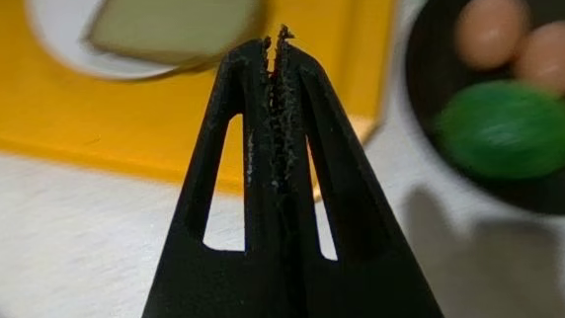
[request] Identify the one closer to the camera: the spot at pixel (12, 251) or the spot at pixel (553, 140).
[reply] spot at pixel (553, 140)
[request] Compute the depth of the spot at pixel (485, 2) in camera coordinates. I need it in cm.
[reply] 46.7
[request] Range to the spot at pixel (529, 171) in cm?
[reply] 42.4
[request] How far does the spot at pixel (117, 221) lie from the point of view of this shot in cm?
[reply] 48.5
